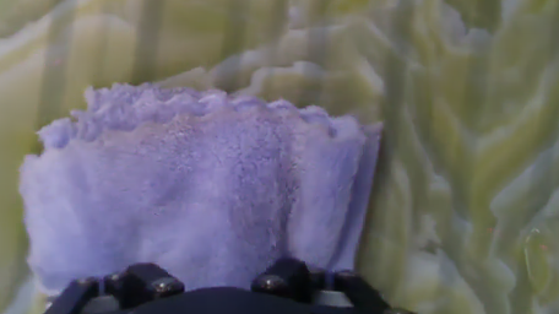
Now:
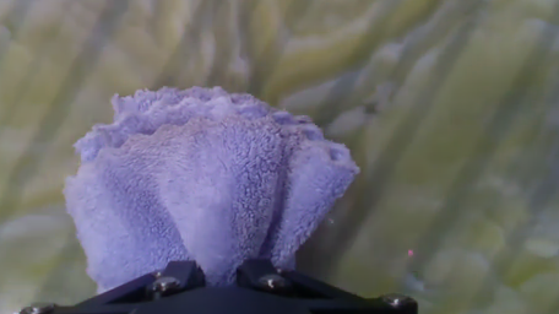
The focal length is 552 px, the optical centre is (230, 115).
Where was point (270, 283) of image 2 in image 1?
on the gripper
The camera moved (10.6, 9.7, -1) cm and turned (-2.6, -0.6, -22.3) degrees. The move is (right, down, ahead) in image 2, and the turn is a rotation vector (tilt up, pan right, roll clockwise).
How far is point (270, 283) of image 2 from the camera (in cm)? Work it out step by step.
Same point in image 1: it moves with the camera, so can't triangulate
Depth by eye ≈ 13.1 cm
